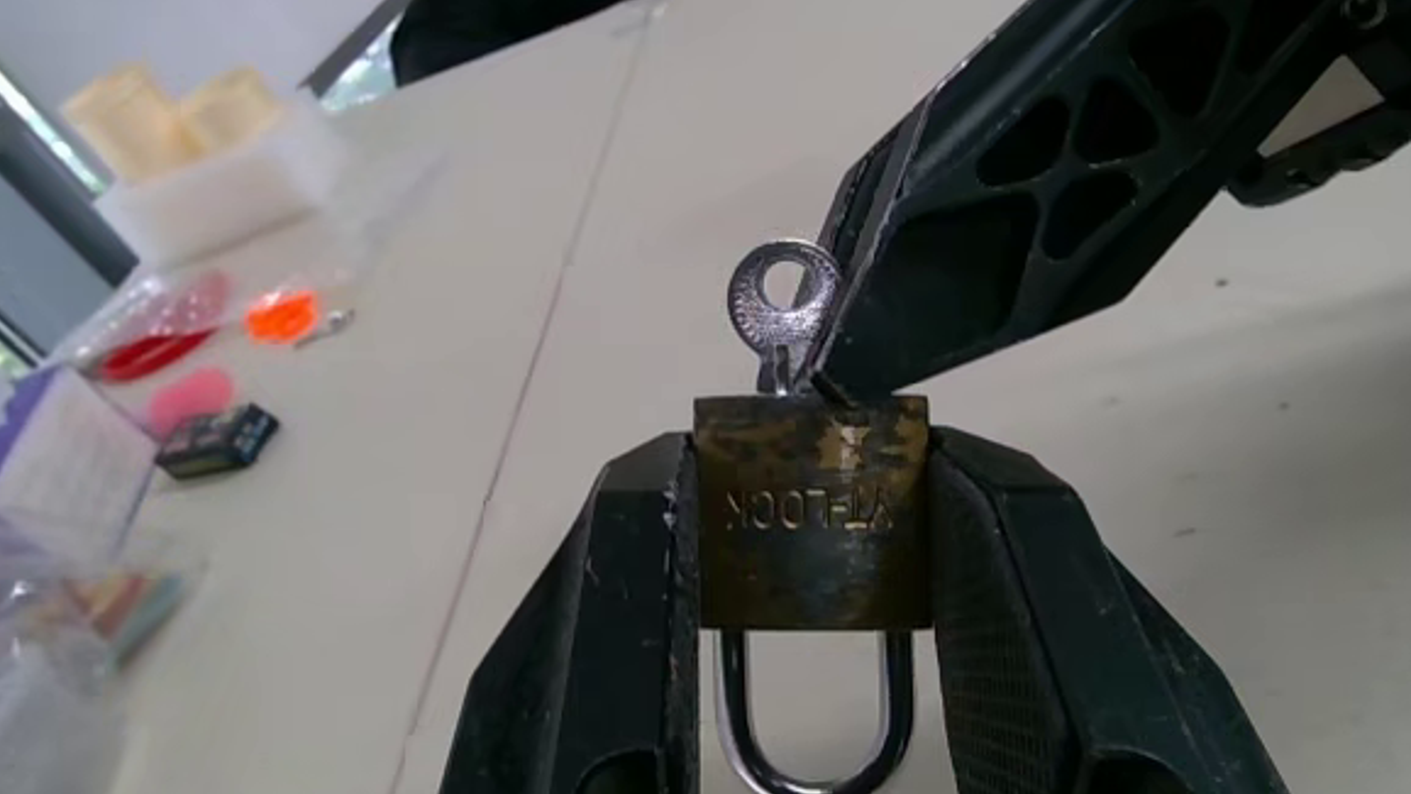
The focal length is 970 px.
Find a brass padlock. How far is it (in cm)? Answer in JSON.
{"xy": [811, 482], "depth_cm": 9.5}
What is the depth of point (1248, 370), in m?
0.230
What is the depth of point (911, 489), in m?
0.094
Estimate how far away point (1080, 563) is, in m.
0.070
